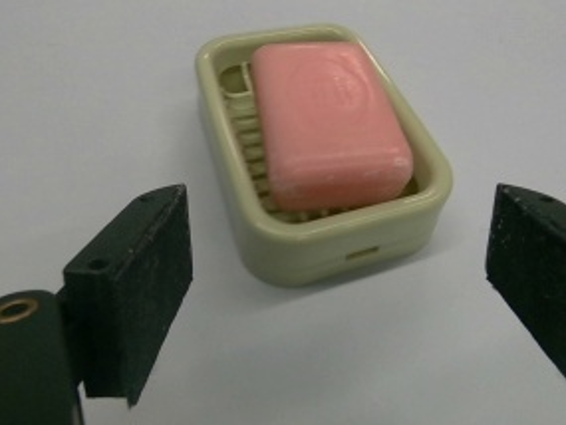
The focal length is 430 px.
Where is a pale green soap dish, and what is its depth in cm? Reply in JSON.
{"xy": [300, 247], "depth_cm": 14.9}
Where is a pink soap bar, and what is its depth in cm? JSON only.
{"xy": [338, 161], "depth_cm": 15.3}
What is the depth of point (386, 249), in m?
0.169
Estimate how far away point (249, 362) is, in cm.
15.1
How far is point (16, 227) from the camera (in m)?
0.178
